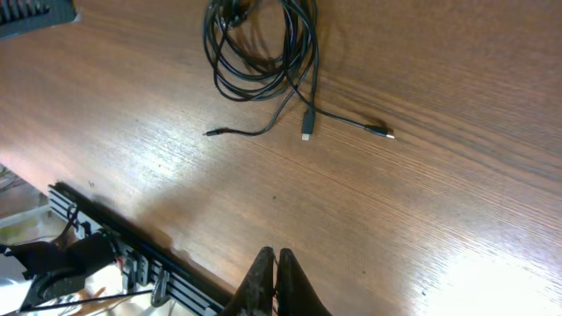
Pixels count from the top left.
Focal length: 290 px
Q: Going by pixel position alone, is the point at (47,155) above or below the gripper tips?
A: Above.
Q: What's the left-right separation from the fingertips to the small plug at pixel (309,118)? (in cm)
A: 3 cm right.
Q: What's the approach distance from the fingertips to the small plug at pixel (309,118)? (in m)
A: 0.23 m.
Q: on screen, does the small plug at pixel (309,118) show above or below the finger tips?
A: Above.
